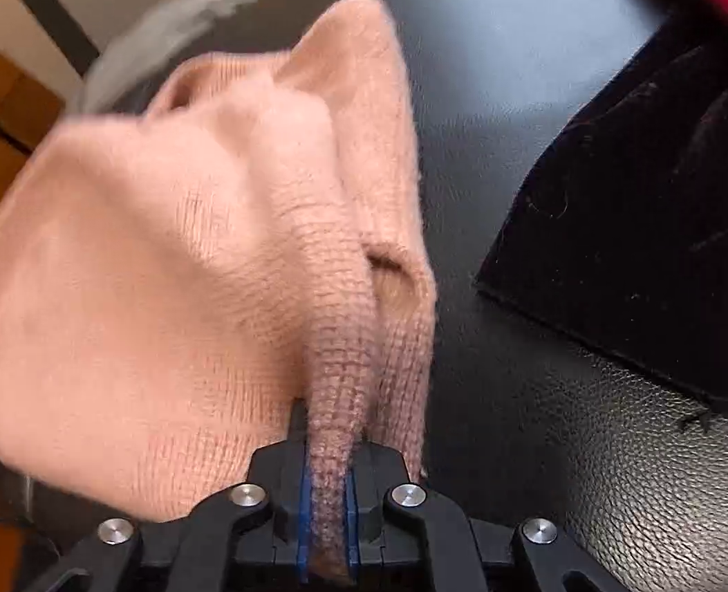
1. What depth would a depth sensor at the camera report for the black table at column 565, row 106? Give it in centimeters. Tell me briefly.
That's 16.6 cm.
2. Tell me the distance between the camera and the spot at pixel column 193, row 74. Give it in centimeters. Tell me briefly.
Around 25.2 cm.
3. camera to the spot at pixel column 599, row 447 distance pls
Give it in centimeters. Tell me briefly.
It's 11.0 cm away.
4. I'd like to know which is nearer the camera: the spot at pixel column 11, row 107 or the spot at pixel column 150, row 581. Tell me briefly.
The spot at pixel column 150, row 581.
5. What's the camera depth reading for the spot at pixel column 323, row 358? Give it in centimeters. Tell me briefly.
Somewhere near 10.8 cm.
